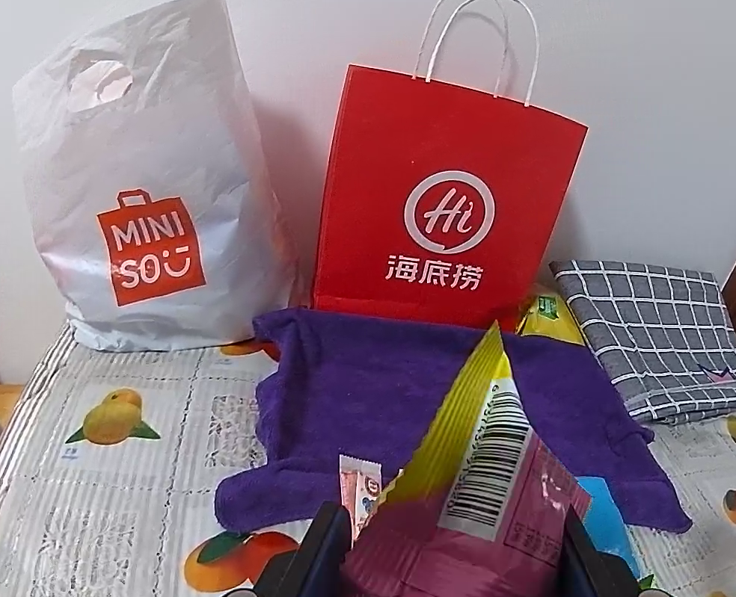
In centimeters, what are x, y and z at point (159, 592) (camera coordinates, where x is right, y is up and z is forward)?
(-14.0, -17.0, 22.2)

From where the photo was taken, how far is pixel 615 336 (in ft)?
1.575

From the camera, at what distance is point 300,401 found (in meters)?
0.376

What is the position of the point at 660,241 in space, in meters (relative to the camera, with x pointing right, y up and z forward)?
(0.425, 0.106, 0.586)

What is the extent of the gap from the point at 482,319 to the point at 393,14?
0.349 meters

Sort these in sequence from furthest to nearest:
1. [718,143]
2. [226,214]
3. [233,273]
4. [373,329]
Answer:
[718,143] → [373,329] → [233,273] → [226,214]

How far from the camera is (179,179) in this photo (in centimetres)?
33.4

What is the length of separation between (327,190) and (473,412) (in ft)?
1.101

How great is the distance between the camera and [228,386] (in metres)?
0.393

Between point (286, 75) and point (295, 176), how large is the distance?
116 mm

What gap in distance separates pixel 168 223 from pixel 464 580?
1.191ft

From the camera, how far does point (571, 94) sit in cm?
47.4

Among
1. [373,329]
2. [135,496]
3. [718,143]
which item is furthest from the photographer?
[718,143]

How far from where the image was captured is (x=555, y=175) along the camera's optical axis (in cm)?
40.8

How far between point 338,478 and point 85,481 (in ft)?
0.658

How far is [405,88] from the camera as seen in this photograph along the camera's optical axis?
35.9 centimetres

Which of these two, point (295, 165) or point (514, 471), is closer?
point (514, 471)

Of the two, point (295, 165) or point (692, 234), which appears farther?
point (692, 234)

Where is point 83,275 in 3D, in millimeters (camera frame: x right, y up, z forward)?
(-264, 36, 369)

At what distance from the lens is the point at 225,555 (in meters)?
0.254

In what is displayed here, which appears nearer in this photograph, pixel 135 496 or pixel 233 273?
pixel 135 496

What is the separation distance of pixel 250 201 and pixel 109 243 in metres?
0.134

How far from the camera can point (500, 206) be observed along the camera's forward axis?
0.418 m
